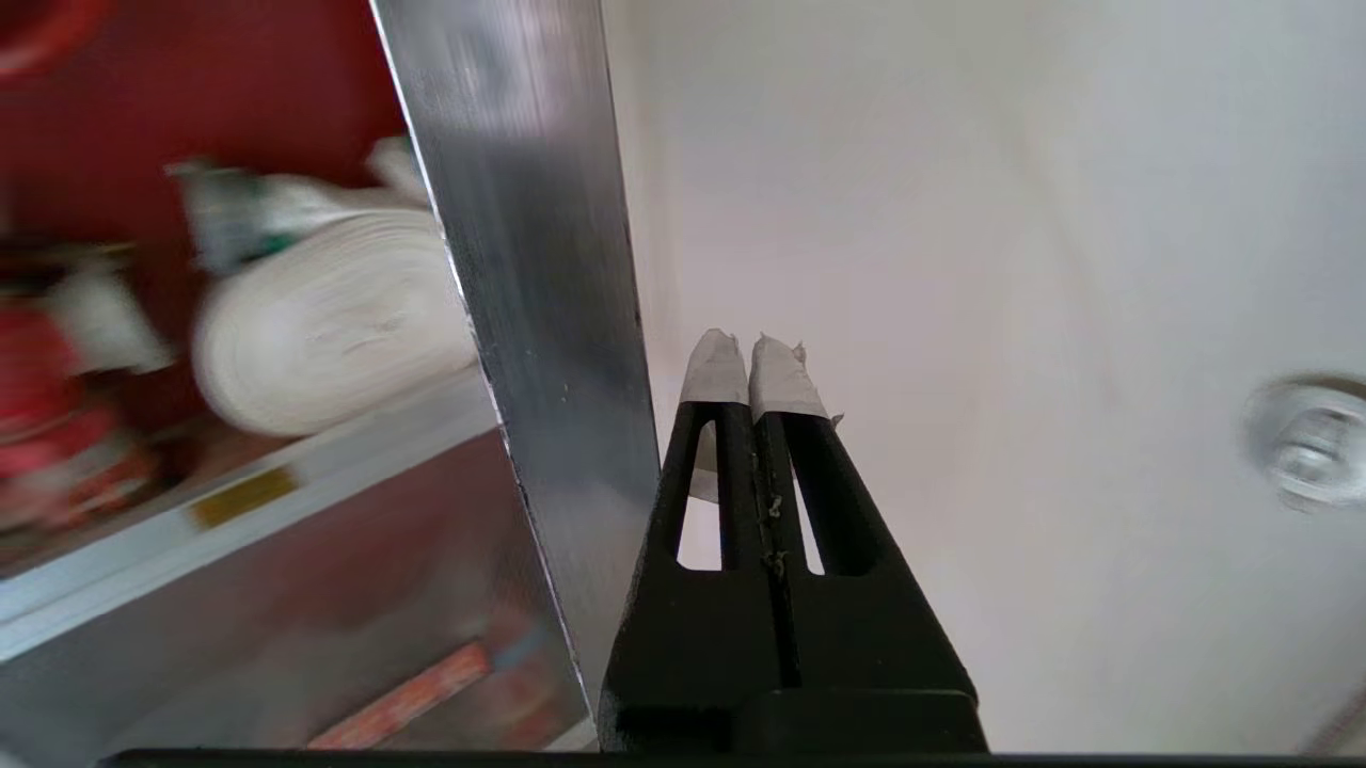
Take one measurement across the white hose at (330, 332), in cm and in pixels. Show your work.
Actual size: about 18.3 cm
Edge pixels: (292, 246), (365, 411)
Size in pixels = sqrt((365 - 292)^2 + (411 - 246)^2) = 180 px
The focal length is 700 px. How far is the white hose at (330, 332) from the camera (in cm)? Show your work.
Depth = focal length * actual size / size in pixels = 700 * 18.3 / 180 = 71.2 cm
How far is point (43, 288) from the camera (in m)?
0.581
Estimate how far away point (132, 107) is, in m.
0.610
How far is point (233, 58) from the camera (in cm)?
63.5
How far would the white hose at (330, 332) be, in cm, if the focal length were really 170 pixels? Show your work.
Depth = focal length * actual size / size in pixels = 170 * 18.3 / 180 = 17.3 cm
